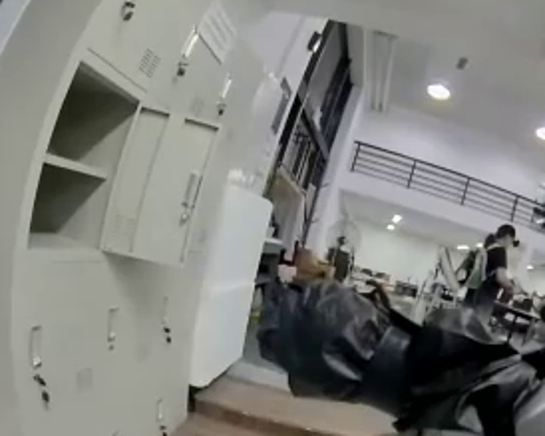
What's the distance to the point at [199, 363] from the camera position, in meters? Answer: 1.47m
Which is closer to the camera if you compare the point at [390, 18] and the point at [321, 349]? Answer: the point at [321, 349]
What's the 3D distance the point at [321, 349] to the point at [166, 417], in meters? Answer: 1.44m
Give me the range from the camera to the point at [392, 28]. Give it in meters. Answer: 1.91m
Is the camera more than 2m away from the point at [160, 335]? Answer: no
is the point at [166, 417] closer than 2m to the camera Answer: yes
